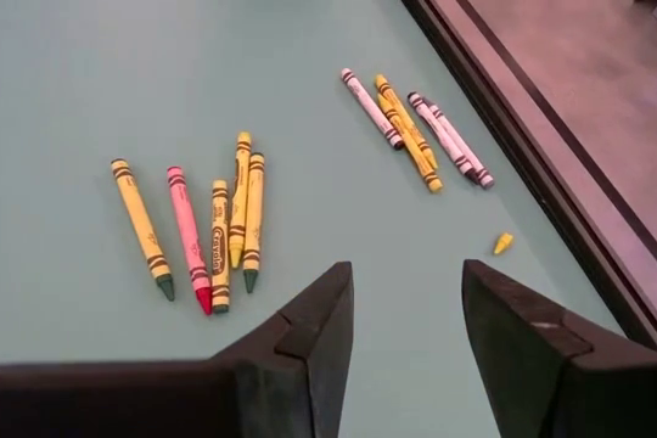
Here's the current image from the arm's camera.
The yellow crayon near (245,141) right of the gripper?
a) No b) Yes
a)
sideways move needed to align with the red crayon near (180,198)?
a) left: 12 centimetres b) right: 12 centimetres
a)
Which side of the fingers is the yellow-green crayon near (251,259) on, and how far over?
a) left: 8 centimetres b) right: 8 centimetres
a)
depth of the yellow-green crayon near (251,259)
a) 22 centimetres b) 14 centimetres
a)
After a 10 centimetres push forward along its pointing axis, is the end effector still shy of the yellow crayon near (245,141)?
a) No b) Yes
b)
